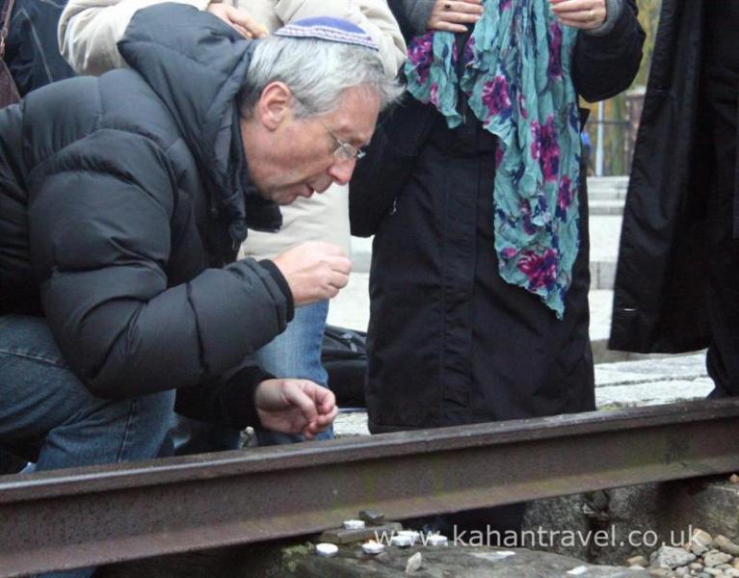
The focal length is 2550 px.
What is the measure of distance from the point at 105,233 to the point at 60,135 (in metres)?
0.37

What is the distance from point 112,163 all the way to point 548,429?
1.80 meters

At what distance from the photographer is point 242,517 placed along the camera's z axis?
5.53m

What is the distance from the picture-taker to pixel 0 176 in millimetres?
5273

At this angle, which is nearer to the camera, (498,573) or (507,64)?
(498,573)

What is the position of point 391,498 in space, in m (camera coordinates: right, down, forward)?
(0.05, 0.49, 5.97)

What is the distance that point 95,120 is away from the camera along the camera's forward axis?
17.0ft

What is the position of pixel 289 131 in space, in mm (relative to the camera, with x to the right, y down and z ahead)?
(-174, -342, 5525)

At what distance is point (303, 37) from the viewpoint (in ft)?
18.0

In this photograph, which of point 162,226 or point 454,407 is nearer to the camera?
point 162,226

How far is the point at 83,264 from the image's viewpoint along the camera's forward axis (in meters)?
4.97

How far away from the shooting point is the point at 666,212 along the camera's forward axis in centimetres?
758

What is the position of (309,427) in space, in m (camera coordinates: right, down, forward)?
(-0.14, 0.32, 5.89)

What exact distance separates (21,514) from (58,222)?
1.90 feet

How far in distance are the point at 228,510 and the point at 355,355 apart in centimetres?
357

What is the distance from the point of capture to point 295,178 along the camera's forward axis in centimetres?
564

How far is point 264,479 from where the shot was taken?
5580 mm

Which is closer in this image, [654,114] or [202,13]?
[202,13]

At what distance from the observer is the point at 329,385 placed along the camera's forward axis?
29.1 feet

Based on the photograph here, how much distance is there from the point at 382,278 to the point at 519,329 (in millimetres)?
426

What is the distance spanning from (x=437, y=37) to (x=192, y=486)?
192 centimetres
